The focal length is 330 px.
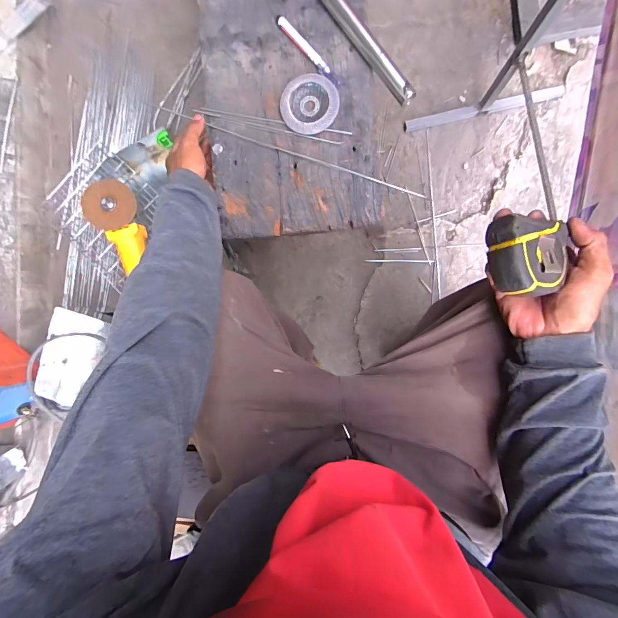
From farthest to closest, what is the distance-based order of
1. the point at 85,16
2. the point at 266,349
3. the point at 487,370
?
1. the point at 85,16
2. the point at 266,349
3. the point at 487,370

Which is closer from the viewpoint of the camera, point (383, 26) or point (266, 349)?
point (266, 349)

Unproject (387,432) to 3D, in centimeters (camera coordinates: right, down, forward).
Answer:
(10.2, 16.2, 43.4)

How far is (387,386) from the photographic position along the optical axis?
1.362 feet

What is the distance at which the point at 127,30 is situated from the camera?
93.8 centimetres

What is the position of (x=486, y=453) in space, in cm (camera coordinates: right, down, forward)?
(21.1, 17.2, 39.5)

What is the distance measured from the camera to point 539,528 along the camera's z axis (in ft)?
1.03

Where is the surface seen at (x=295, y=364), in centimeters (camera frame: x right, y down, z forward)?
(-1.9, 7.4, 44.6)

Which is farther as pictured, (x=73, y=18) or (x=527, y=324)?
(x=73, y=18)

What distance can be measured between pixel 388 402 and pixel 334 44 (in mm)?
505

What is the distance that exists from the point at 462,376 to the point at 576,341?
117mm

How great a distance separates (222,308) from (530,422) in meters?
0.37

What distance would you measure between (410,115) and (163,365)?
85.5cm

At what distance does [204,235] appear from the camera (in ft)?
1.38

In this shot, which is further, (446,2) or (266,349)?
(446,2)

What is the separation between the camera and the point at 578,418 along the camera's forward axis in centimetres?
31.5

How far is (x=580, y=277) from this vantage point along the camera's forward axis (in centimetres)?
31.9

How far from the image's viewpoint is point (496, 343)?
0.39 meters

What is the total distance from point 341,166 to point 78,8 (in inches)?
42.12

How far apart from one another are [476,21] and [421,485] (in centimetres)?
106.7

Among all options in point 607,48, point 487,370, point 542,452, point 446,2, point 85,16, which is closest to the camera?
point 542,452

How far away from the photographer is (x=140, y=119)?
3.097ft

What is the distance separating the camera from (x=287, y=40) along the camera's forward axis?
484 mm
